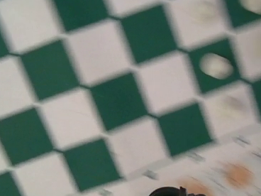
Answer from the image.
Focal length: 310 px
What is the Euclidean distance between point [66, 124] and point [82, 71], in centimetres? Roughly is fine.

around 4 centimetres

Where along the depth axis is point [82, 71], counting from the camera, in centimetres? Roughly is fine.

around 22 centimetres

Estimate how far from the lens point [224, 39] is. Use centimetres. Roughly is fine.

around 21 centimetres

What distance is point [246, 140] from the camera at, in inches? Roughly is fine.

around 9 inches

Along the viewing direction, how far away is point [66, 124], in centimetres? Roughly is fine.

around 23 centimetres

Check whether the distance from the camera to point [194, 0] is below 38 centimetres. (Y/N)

Y

